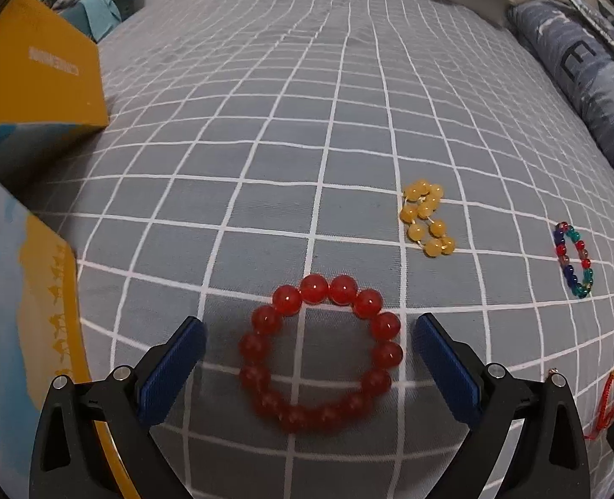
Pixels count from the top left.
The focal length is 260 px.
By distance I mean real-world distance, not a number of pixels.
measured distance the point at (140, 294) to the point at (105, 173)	12 cm.
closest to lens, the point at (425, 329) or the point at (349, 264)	The point at (425, 329).
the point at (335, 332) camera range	11 cm.
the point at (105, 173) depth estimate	16 cm.
